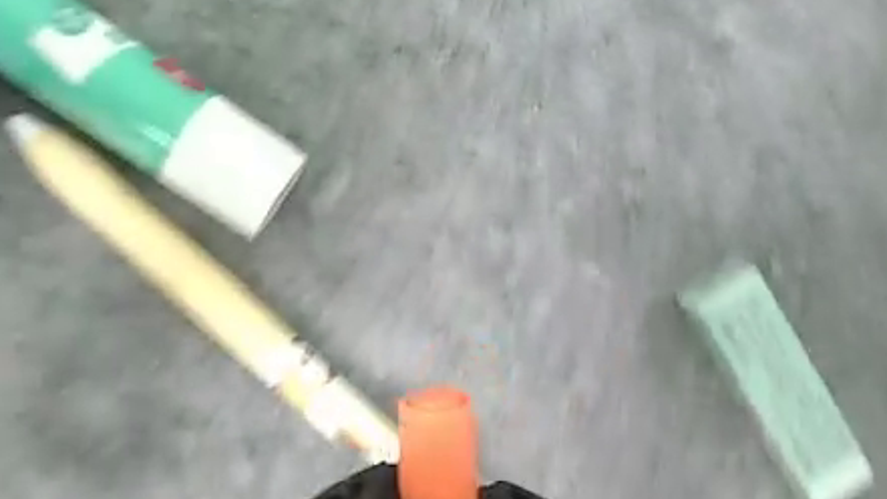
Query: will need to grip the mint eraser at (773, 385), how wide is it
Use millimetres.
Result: about 19 millimetres
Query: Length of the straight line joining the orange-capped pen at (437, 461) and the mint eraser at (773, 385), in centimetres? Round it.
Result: about 12 centimetres
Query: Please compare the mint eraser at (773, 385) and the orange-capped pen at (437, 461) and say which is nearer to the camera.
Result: the orange-capped pen
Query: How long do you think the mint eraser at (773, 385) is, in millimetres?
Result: about 66 millimetres
